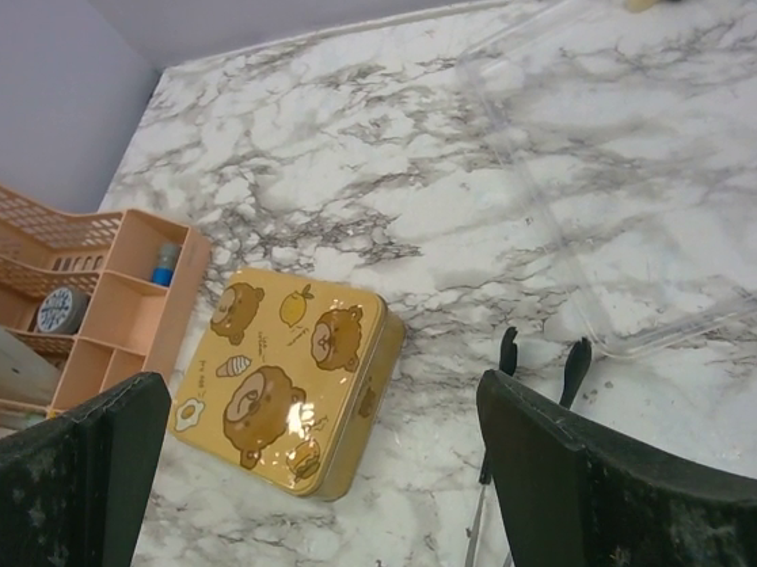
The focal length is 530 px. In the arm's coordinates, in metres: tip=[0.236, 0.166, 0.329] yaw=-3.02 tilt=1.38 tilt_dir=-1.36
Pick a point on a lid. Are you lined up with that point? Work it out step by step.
Lid: at (270, 387)
Spot straight below the gripper: (518, 516)
Gap right in the image ≈ -0.186 m
Gap up in the image ≈ 0.114 m
Image right, in the arm's axes = (cos(yaw), sin(yaw)) = (cos(-3.02), sin(-3.02)) = (-0.993, -0.121)
Image up, in the arm's axes = (-sin(yaw), cos(yaw)) = (0.121, -0.993)
Move = gap right × image right + gap up × image up = -0.186 × (-0.993, -0.121) + 0.114 × (0.121, -0.993) = (0.198, -0.091) m
New position = tip + move = (0.236, 0.166) + (0.198, -0.091) = (0.434, 0.075) m
Length of the move = √(0.198² + (-0.091)²) = 0.218 m
Lined up (within 0.02 m)? 0.218 ≥ 0.02, so no
